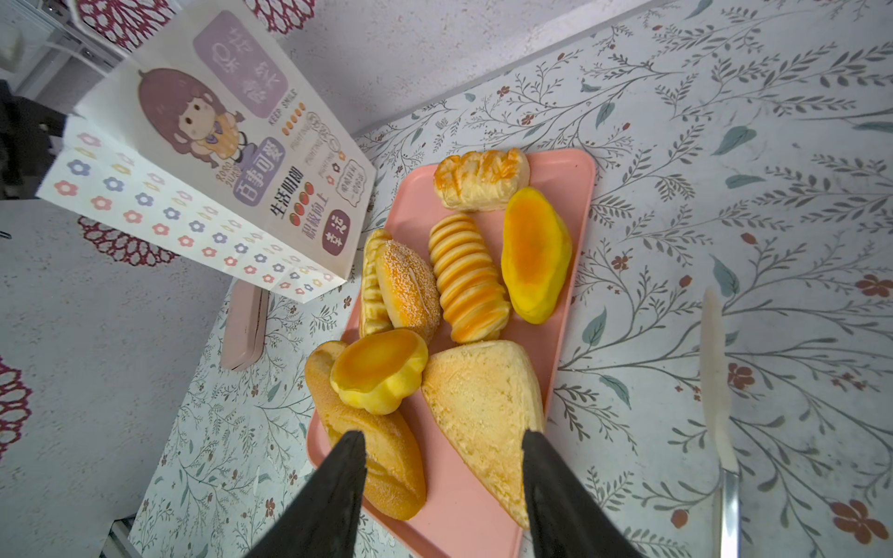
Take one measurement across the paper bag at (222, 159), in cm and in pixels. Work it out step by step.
Physical span ≈ 25.1 cm
Opposite edges: (184, 256), (272, 38)
Span in pixels = sqrt((272 - 184)^2 + (256 - 38)^2) = 235 px
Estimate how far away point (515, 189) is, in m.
0.320
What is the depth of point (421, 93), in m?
0.562
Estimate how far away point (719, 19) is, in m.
0.309
